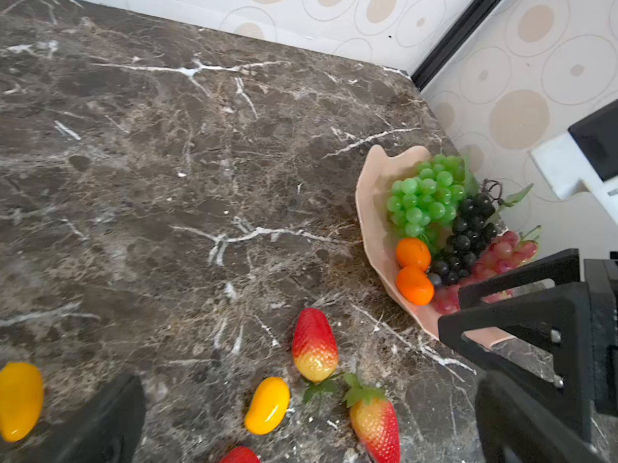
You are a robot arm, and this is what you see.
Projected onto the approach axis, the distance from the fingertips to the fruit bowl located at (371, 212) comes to 31.4 cm.
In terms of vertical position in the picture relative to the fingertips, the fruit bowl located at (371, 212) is further up.
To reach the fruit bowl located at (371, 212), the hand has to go right.
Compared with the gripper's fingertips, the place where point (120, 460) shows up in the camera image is lower.
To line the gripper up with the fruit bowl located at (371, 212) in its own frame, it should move 8.3 cm right and 11.8 cm down.
